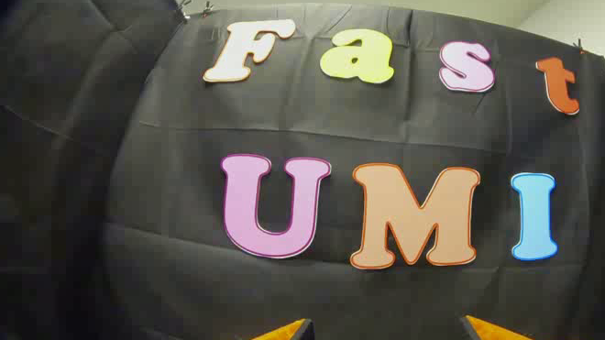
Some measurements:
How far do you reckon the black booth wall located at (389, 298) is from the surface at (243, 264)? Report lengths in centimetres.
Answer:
About 37.9 cm.
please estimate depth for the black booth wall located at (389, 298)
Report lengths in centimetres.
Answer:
The black booth wall located at (389, 298) sits about 61.4 cm away.
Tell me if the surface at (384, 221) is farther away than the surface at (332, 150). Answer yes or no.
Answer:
No
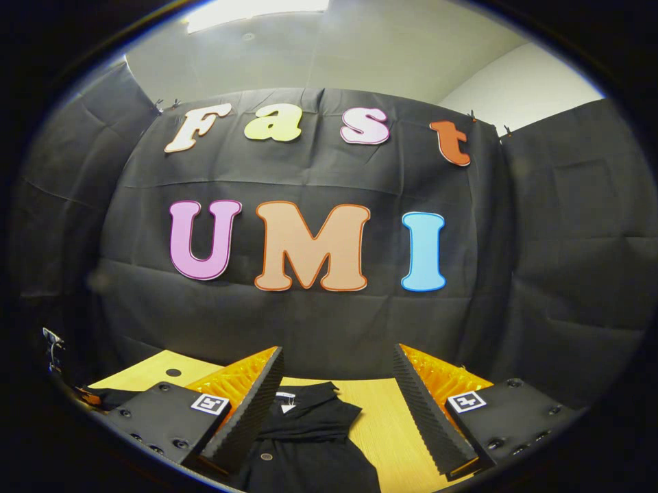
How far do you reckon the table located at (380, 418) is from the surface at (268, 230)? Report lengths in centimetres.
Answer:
About 69.9 cm.
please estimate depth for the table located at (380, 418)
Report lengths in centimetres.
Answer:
The table located at (380, 418) sits about 39.3 cm away.
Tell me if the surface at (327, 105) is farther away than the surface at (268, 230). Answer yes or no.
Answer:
Yes
